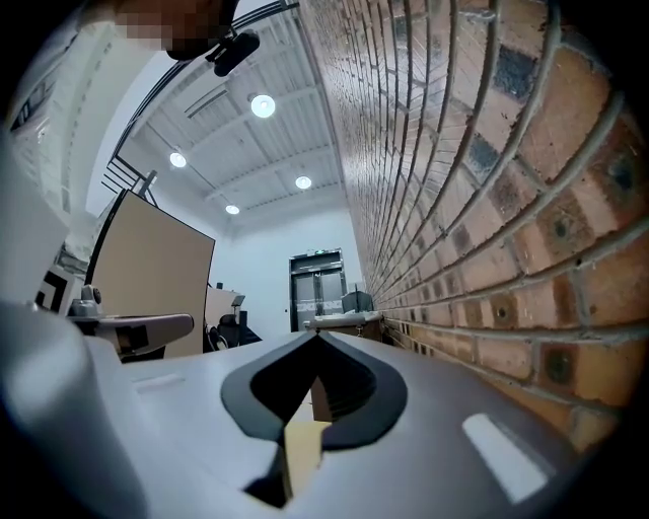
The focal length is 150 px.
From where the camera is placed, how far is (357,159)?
1090mm

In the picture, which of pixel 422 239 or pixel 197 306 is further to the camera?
pixel 197 306

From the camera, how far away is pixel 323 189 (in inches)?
236.15

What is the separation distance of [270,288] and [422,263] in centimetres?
527.9

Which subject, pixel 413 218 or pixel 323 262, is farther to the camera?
pixel 323 262

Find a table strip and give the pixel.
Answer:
(303, 447)

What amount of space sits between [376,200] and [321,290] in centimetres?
428.8

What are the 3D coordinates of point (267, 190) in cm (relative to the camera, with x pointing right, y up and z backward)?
(-224.6, 264.5, -564.3)

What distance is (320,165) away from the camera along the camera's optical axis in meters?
4.996

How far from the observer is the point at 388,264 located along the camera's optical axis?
31.39 inches

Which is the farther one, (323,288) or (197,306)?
(323,288)

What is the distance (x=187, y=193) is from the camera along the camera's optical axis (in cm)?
422.4

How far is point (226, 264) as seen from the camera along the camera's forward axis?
18.606 feet

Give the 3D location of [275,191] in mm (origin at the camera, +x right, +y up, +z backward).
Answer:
(-1946, 2637, -5776)

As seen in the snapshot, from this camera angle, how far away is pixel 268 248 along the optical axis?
5.576 m

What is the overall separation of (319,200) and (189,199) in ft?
16.374

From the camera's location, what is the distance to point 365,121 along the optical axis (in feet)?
1.821

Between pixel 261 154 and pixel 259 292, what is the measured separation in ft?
15.360
